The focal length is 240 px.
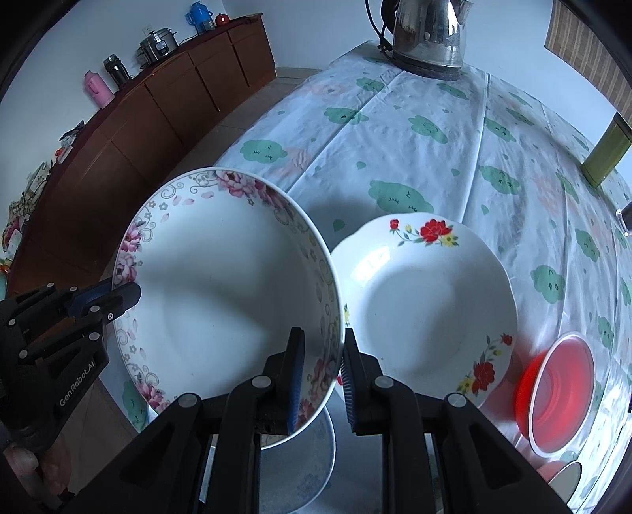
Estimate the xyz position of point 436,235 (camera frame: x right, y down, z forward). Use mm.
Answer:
(104, -32, 196)

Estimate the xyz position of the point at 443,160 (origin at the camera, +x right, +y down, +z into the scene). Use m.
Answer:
(0.155, -0.139, 0.250)

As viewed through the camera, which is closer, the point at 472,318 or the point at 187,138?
the point at 472,318

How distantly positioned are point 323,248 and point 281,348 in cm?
6.4

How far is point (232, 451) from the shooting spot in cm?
4.6

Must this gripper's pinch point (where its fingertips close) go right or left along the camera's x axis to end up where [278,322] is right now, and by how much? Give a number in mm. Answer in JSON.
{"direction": "left", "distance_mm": 24}

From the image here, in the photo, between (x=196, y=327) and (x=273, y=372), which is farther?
(x=196, y=327)

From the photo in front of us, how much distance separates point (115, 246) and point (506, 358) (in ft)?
6.702

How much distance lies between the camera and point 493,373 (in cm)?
14.5

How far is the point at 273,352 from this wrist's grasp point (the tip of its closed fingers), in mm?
30

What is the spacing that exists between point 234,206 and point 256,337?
3.14 inches

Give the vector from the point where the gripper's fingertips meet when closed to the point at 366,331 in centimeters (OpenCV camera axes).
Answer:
(3.9, 1.3, 6.8)

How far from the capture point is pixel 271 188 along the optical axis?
0.389 ft

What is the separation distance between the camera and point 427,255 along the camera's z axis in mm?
203

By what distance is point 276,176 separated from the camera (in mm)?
267

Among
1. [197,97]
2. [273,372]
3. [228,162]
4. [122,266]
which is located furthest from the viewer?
[197,97]

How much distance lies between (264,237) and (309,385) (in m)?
0.085

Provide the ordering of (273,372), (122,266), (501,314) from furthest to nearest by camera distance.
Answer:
(501,314) > (122,266) > (273,372)

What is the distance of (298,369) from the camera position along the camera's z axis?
0.090 m

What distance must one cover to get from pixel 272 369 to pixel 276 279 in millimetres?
61

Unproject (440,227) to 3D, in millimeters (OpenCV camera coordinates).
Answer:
(108, -40, 193)

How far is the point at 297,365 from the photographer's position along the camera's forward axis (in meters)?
0.089

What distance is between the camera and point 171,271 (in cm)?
15.0

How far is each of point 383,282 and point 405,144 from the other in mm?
188

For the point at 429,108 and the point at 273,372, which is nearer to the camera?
the point at 273,372

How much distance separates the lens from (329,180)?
254 mm

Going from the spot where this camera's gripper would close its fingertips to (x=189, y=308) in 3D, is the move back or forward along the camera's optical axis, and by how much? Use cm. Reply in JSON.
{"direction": "forward", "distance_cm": 2.0}
